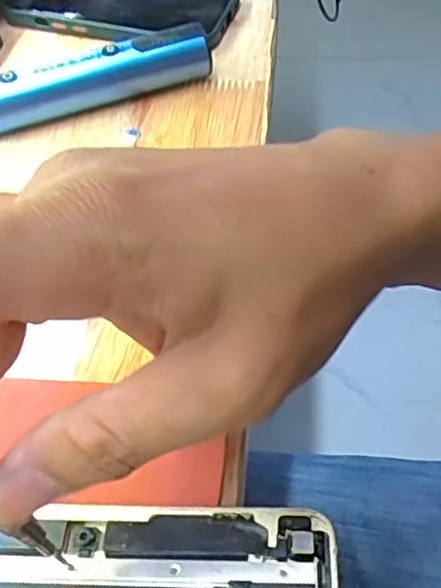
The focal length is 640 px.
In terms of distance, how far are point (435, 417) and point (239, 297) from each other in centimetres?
94.4

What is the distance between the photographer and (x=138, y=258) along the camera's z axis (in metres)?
0.123

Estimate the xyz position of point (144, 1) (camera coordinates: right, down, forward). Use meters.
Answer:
(-0.050, -0.194, 0.438)

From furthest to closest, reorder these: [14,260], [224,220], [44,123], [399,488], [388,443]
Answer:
[388,443]
[399,488]
[44,123]
[224,220]
[14,260]

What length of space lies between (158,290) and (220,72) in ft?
0.996

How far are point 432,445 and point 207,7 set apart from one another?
31.65 inches

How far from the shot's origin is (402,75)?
1522 millimetres

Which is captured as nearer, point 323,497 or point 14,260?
point 14,260

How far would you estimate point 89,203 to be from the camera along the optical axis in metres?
0.121

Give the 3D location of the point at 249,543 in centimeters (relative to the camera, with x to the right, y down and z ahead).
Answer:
(0.9, 8.3, 20.7)

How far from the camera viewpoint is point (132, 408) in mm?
141

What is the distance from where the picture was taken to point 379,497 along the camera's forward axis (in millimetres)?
409

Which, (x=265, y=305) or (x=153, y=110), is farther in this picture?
(x=153, y=110)

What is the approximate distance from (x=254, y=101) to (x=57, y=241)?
0.287 m

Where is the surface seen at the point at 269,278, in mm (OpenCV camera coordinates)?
(11, -3, 137)

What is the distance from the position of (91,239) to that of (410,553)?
33.7 cm

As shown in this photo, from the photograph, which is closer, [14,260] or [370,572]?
[14,260]

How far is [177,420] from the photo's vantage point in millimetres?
139

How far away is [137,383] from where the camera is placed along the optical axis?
143mm

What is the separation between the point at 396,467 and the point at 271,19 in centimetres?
31.5

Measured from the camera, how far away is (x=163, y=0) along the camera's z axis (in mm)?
435

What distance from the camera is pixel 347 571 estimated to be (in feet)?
1.270

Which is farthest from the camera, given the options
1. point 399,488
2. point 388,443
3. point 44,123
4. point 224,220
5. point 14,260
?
point 388,443
